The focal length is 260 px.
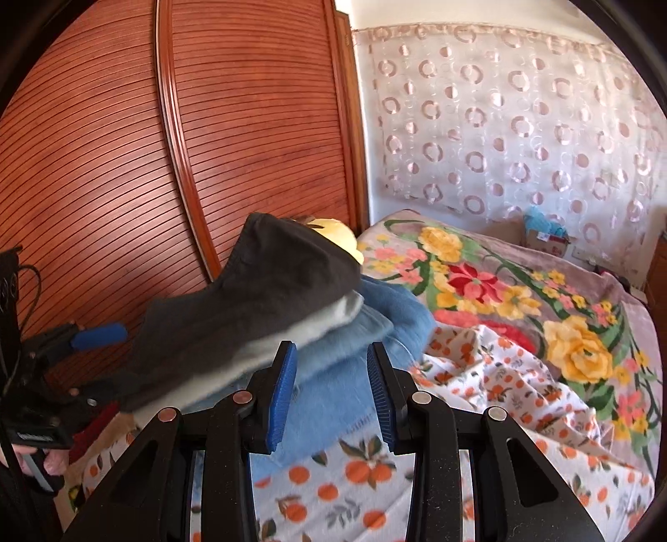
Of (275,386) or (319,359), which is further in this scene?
(319,359)

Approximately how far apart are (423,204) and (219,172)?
160.9 centimetres

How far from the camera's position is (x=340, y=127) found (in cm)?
93.4

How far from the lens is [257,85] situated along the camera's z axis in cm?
61.3

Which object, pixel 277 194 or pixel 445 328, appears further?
pixel 277 194

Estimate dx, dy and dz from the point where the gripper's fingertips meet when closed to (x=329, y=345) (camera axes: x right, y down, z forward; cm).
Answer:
(-0.2, 1.2, 7.5)

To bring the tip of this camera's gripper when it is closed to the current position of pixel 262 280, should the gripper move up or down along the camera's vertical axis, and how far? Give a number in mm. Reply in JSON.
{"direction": "up", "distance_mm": 41}

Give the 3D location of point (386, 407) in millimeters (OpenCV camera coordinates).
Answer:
(18, 41, 79)

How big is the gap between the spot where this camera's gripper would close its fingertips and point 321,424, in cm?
10.4

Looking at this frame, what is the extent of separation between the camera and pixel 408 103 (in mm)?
1450

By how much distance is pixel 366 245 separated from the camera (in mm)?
976

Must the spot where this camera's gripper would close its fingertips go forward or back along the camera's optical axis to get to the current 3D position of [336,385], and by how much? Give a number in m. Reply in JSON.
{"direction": "forward", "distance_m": 0.072}

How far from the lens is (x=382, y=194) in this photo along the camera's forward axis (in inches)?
79.68

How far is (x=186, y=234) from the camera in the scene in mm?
673

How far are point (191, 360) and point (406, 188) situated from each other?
2.001 meters

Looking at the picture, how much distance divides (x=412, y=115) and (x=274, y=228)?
1.823 metres

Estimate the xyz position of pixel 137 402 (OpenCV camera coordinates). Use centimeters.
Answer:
(-14.7, 8.9, 13.9)

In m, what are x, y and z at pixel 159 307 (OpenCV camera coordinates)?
(-0.188, 0.025, 0.235)

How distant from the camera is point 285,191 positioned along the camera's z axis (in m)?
0.853

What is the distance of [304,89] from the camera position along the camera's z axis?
739 millimetres

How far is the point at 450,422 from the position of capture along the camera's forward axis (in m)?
0.062

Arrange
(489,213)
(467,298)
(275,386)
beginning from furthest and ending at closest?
(489,213)
(467,298)
(275,386)

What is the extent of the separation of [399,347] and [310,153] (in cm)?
86.8

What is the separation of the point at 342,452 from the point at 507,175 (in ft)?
5.947

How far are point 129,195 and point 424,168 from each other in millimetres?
1811

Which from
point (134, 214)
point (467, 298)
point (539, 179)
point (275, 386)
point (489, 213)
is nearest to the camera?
point (275, 386)

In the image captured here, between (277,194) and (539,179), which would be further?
(539,179)
